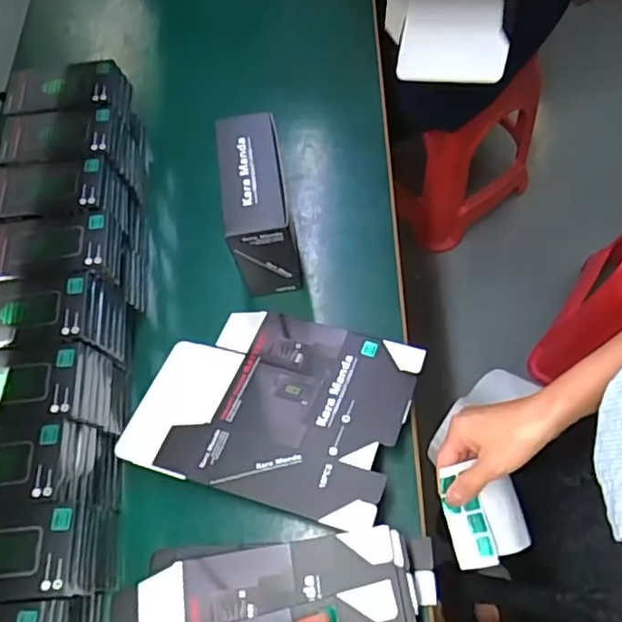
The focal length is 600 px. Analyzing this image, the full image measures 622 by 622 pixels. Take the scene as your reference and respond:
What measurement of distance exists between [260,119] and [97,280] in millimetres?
258

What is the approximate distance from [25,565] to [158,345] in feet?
1.123

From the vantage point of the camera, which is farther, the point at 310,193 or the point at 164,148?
the point at 164,148

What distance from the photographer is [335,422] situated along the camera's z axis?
0.664m

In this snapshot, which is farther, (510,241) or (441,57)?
(510,241)

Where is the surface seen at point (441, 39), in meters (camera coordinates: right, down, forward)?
(0.186, -0.387, 0.836)

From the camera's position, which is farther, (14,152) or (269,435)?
(14,152)

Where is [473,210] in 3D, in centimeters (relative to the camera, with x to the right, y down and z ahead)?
(40.8, -25.2, 148.1)

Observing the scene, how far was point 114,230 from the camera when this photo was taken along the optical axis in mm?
710

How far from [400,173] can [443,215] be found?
22.0 cm

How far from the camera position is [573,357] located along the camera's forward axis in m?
1.177

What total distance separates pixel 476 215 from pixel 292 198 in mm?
815

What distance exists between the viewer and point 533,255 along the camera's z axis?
2.350 m

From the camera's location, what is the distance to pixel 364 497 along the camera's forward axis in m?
0.611

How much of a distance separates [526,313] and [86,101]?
2055 millimetres

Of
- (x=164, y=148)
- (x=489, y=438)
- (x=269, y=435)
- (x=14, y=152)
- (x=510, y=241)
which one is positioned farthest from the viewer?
(x=510, y=241)

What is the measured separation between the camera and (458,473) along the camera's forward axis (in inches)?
21.43

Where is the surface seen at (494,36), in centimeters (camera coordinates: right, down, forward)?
(25.5, -38.2, 81.2)

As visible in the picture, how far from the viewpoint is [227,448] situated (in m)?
0.663

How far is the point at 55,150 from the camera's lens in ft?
2.388

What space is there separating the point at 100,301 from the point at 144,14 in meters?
0.651

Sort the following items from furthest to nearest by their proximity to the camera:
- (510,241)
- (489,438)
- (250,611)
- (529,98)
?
(510,241)
(529,98)
(250,611)
(489,438)

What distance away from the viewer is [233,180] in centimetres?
66.1
